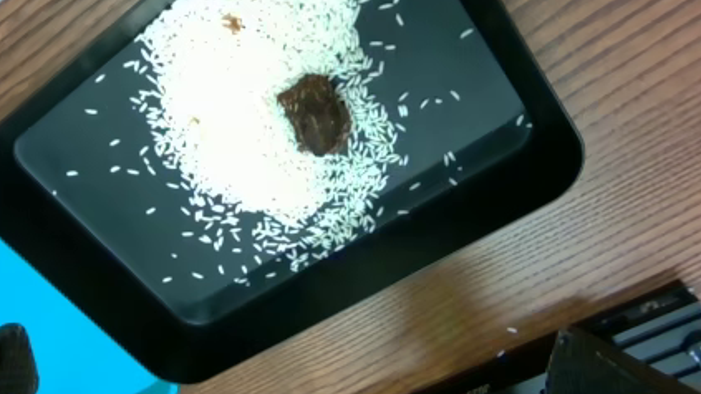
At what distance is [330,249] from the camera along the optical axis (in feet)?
1.078

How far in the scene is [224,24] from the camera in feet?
0.844

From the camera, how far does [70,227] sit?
0.311 metres

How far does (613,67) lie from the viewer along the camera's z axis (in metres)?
0.280

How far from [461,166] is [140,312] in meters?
0.215

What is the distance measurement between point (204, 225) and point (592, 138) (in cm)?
22.1

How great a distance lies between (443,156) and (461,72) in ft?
0.157

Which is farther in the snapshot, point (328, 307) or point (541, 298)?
point (541, 298)

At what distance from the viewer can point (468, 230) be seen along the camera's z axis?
291 millimetres

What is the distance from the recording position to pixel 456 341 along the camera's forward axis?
0.372 metres

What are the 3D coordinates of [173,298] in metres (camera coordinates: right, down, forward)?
(-0.116, 0.067, 0.346)

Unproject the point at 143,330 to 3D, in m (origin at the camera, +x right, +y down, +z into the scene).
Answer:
(-0.130, 0.083, 0.330)

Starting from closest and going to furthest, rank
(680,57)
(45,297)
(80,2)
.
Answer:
(80,2), (680,57), (45,297)

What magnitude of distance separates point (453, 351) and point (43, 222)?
0.273 meters

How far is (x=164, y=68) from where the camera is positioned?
0.880 feet

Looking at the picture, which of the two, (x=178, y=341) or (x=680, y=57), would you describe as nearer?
(x=680, y=57)

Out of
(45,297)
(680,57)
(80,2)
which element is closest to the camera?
(80,2)

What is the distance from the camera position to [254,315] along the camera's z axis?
0.340m

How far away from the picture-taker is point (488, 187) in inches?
11.82

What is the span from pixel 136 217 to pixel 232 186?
0.065 metres

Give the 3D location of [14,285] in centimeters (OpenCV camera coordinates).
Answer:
(-22.2, 5.9, 33.5)

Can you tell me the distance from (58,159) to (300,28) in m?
0.160

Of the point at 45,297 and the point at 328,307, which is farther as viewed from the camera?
the point at 45,297
